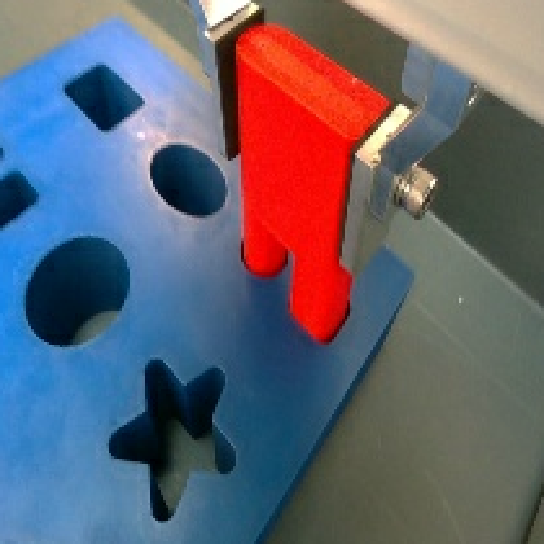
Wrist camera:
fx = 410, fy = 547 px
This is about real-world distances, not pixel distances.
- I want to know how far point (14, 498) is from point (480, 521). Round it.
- roughly 8 inches
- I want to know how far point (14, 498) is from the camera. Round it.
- roughly 5 inches
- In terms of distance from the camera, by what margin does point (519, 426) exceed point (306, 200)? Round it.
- roughly 3 inches
